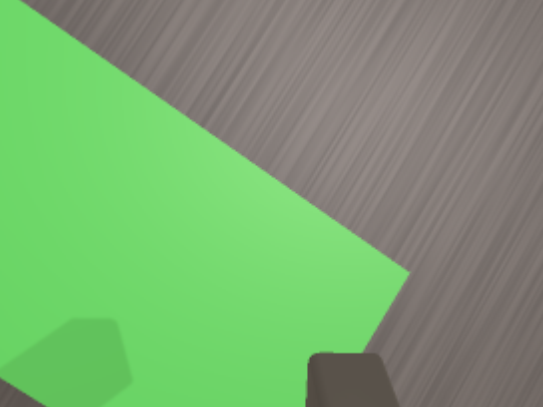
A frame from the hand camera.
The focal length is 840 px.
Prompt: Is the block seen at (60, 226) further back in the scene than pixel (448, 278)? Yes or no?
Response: no

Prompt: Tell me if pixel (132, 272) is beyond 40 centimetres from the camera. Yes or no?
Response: no

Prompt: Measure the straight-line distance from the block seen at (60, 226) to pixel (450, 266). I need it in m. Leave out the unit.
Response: 0.108

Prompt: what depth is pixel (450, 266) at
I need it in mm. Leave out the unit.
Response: 218

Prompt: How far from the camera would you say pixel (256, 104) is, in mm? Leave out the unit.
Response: 200

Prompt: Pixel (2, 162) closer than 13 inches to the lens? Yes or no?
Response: yes

